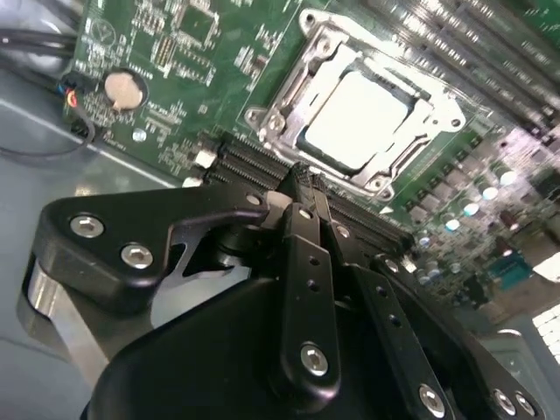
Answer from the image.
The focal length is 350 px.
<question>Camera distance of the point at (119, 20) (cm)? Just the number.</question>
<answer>16.9</answer>
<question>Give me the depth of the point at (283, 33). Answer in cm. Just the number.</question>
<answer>16.6</answer>
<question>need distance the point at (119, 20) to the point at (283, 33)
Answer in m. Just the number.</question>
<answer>0.081</answer>
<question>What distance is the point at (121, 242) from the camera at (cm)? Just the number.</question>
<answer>7.0</answer>
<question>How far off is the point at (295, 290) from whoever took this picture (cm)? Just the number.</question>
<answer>7.8</answer>
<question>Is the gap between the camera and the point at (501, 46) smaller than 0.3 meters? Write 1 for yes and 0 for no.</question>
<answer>1</answer>
